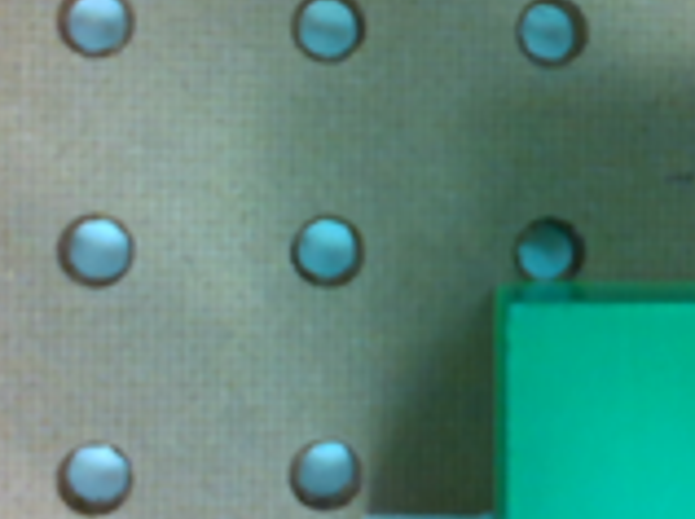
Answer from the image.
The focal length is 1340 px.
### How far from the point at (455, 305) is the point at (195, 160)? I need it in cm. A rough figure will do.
3

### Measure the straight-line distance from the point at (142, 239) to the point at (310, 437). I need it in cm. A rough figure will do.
3

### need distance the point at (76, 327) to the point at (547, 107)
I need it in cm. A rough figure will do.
6

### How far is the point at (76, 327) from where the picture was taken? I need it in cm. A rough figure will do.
15

